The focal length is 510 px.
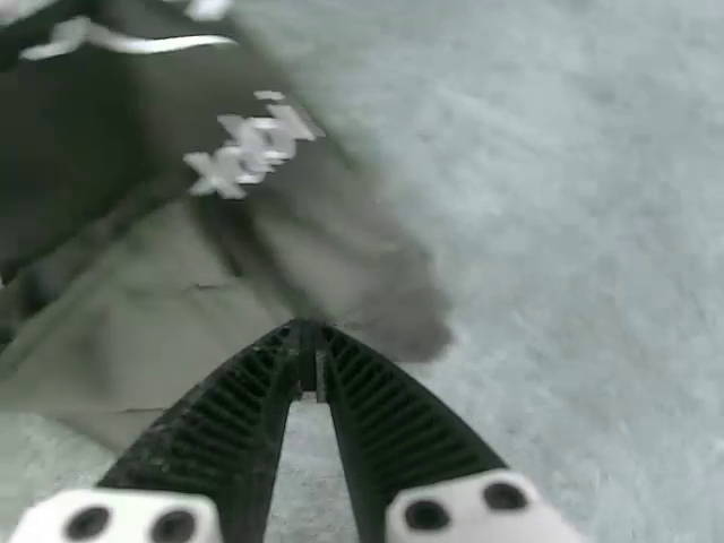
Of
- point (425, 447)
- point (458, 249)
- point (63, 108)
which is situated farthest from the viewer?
point (458, 249)

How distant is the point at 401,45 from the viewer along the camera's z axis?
7.03 inches

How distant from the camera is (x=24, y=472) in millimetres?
205

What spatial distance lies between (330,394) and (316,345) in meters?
0.015

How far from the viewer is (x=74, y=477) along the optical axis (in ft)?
0.685

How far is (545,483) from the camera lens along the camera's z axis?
0.792 ft

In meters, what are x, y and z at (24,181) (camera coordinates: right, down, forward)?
(-0.110, -0.028, 0.171)

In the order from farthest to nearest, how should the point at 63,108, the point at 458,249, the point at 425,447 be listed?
the point at 458,249 → the point at 63,108 → the point at 425,447

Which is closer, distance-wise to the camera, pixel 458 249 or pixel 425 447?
pixel 425 447

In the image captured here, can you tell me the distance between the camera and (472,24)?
7.10 inches

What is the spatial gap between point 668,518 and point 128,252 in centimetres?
28.5

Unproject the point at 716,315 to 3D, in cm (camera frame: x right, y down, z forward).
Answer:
(16.0, 2.2, 22.8)

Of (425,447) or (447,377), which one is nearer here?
(425,447)

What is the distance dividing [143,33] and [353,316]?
122 millimetres

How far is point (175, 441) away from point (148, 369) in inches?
4.79

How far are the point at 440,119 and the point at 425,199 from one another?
0.097 feet

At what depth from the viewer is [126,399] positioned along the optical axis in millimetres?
201

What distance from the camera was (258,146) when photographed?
0.592ft

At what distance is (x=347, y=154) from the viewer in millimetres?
186

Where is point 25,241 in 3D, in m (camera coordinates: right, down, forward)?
(-0.114, -0.008, 0.179)

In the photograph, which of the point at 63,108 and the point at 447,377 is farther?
the point at 447,377

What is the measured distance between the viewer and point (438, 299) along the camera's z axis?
208mm

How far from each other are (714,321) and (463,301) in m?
0.118
